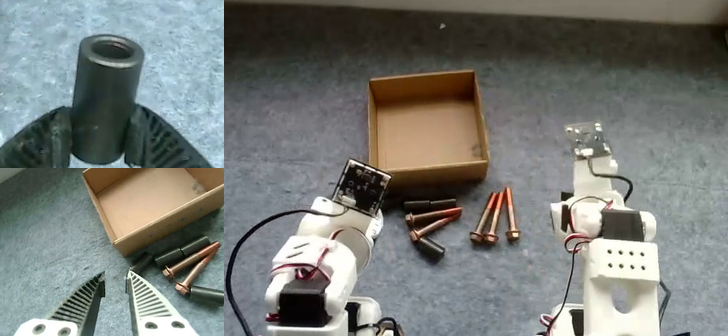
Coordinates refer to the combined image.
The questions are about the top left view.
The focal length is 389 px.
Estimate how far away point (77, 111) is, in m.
0.115
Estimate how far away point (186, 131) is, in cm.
19.5
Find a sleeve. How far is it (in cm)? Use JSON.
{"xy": [107, 78], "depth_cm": 10.6}
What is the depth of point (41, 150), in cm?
10.4
